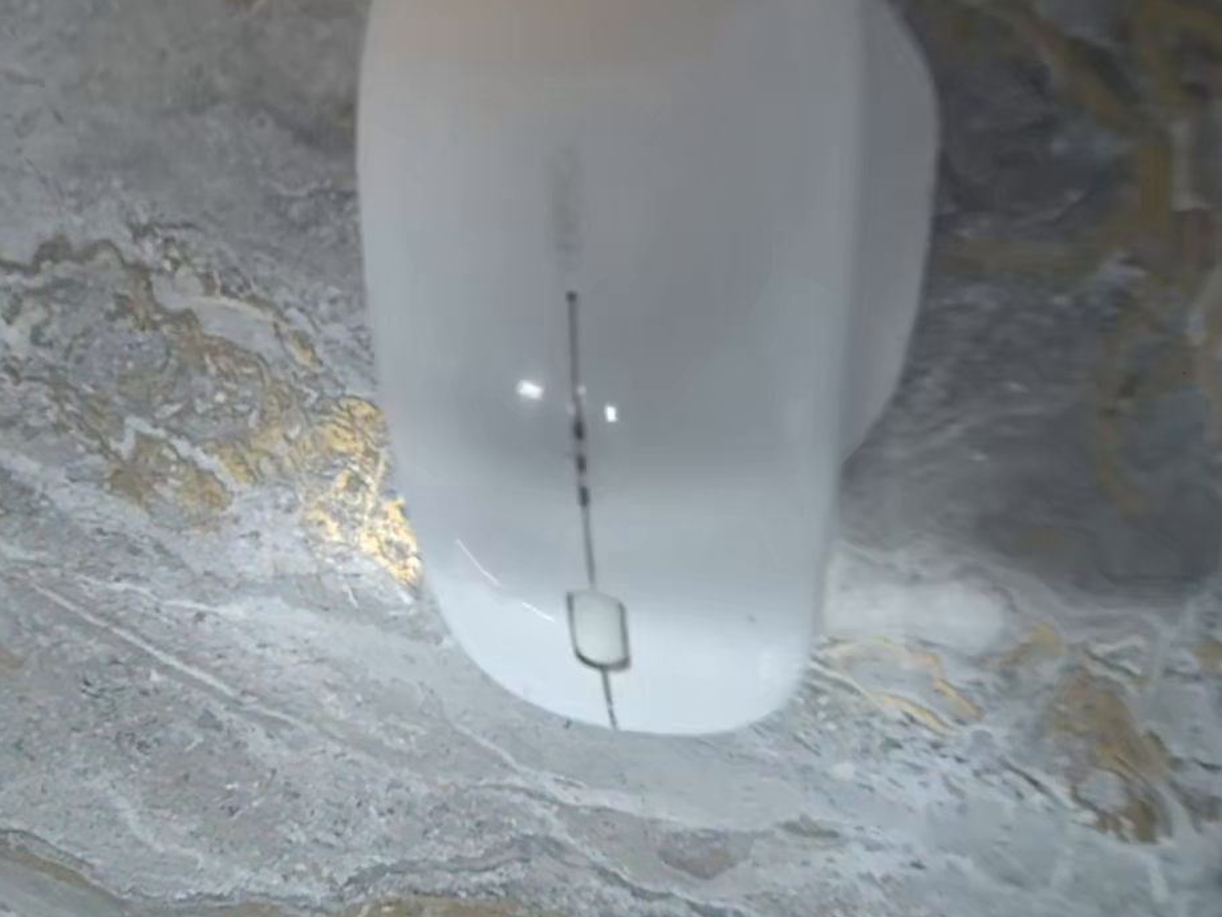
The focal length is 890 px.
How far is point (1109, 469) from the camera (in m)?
0.120
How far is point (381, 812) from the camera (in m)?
0.181
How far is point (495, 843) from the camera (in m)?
0.176
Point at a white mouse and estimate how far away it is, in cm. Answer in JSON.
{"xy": [557, 175], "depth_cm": 9.2}
